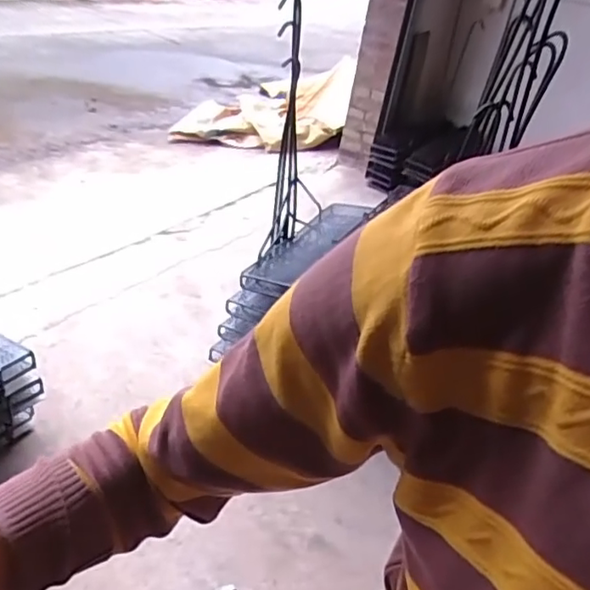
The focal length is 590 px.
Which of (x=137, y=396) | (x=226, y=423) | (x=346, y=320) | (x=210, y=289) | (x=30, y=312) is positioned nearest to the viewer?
(x=346, y=320)

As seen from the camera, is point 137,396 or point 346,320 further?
point 137,396

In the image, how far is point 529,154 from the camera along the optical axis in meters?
0.227

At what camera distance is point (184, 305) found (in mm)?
1955

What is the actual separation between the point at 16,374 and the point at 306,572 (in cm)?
71.7

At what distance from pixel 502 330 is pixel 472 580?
0.361 feet

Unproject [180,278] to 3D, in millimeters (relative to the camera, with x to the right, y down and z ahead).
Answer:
(-415, -56, 2098)

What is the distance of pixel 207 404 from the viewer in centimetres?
32.0

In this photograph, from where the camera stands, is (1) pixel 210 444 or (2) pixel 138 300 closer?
(1) pixel 210 444

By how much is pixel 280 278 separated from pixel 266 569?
27.46 inches

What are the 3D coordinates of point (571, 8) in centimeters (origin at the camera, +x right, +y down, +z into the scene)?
(99.4, -103.2, 231.3)

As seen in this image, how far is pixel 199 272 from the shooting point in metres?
2.131

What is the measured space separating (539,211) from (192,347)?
5.380 ft

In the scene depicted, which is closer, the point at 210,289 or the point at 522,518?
the point at 522,518

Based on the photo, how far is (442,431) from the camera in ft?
0.823

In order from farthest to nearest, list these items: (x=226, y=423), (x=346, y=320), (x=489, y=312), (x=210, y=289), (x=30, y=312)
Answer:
(x=210, y=289)
(x=30, y=312)
(x=226, y=423)
(x=346, y=320)
(x=489, y=312)

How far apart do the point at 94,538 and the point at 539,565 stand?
10.10 inches

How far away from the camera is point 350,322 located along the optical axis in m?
0.244

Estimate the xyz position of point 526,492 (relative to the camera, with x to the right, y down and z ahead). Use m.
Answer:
(0.083, 0.072, 0.216)

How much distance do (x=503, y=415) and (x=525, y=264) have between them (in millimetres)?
55

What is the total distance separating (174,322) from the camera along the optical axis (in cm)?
186.6

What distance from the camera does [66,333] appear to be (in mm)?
1713

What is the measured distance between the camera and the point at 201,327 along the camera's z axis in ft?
6.121
